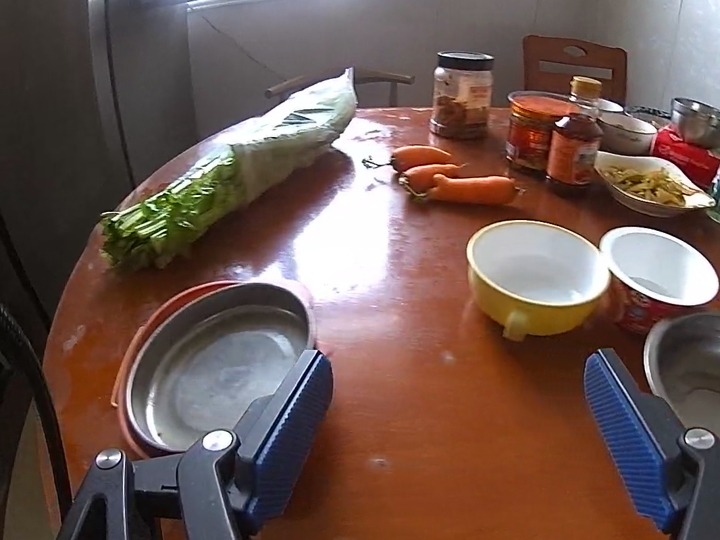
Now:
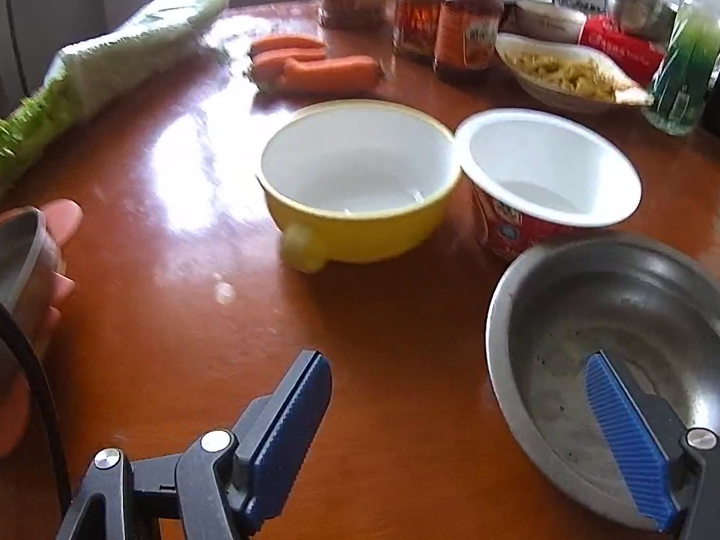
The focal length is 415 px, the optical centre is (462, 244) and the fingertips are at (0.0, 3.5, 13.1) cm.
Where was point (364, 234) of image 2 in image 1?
[556, 316]
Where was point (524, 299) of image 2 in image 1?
[659, 357]
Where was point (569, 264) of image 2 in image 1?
[676, 333]
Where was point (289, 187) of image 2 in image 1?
[502, 283]
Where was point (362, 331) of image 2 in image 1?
[551, 381]
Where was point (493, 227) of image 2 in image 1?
[627, 309]
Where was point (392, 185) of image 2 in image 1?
[552, 282]
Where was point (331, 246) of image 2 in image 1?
[533, 324]
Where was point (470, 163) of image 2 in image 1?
[614, 266]
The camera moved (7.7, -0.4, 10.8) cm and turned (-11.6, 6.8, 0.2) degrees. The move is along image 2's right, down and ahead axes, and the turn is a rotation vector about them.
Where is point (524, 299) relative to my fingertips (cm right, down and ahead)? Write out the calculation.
Same point in image 1: (659, 357)
Lens distortion: too large to triangulate
Estimated depth ≈ 17.2 cm
Right of the camera = (x − centre x) × depth / focal length = (524 − 462) × 17.2 / 415 = 2.6 cm
Down from the camera = (y − centre y) × depth / focal length = (299 − 244) × 17.2 / 415 = 2.3 cm
From the fingertips = (right, down, depth) − fingertips = (2.6, 2.3, 17.2) − (0.0, 3.5, 13.1) = (2.6, -1.2, 4.1) cm
If I closed now, would that point be between the fingertips? no
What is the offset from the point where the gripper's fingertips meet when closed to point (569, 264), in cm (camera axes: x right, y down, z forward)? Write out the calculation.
Same point in image 1: (676, 333)
Lens distortion: too large to triangulate
Estimated depth ≈ 19.1 cm
Right of the camera = (x − centre x) × depth / focal length = (569 − 462) × 19.1 / 415 = 4.9 cm
Down from the camera = (y − centre y) × depth / focal length = (264 − 244) × 19.1 / 415 = 0.9 cm
From the fingertips = (right, down, depth) − fingertips = (4.9, 0.9, 19.1) − (0.0, 3.5, 13.1) = (4.9, -2.6, 6.0) cm
If I closed now, would that point be between the fingertips? no
